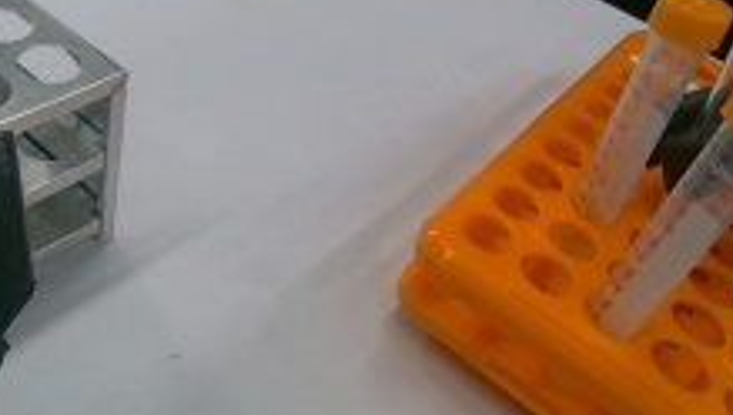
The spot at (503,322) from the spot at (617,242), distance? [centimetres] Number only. 5.9
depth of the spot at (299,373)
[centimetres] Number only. 24.5
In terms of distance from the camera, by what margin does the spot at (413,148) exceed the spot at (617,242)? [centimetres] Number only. 8.7
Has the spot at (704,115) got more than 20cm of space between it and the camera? Yes
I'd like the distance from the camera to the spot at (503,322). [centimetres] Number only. 23.0
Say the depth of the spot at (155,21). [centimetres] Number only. 36.6
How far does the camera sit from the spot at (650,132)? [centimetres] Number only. 23.9
